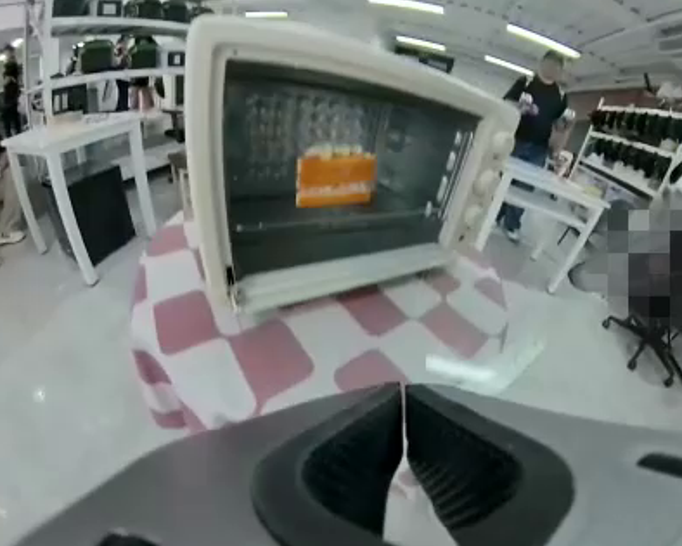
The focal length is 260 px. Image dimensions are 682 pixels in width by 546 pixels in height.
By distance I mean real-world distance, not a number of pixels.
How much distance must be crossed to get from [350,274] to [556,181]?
171.0 cm

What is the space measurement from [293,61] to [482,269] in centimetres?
42.5

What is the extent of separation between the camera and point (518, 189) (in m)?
1.476

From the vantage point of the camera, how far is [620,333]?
124.0 centimetres

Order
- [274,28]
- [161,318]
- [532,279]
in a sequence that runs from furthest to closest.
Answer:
[532,279], [161,318], [274,28]

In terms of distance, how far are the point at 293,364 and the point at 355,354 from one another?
0.064 meters

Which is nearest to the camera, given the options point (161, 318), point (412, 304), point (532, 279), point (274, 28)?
point (274, 28)

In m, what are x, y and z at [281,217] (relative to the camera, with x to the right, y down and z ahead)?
(-0.067, -0.061, 0.291)

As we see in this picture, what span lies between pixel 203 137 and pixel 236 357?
0.198 m

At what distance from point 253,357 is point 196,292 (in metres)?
0.122

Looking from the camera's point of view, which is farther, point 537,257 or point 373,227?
point 537,257

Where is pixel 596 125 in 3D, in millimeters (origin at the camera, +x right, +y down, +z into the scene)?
(3578, -2155, 2293)

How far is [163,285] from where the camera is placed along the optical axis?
0.314 m

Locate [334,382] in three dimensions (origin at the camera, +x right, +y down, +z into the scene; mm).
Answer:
(-8, 105, 246)

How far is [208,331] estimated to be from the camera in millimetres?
274

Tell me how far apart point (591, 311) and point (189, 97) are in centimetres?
240.8

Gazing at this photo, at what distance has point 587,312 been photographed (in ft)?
4.632

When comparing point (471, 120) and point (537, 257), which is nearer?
point (471, 120)

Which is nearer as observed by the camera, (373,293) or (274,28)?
(274,28)

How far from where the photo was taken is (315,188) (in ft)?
1.007

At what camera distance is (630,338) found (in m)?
1.195

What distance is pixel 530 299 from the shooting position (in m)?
1.481

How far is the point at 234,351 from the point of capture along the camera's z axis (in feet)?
0.855
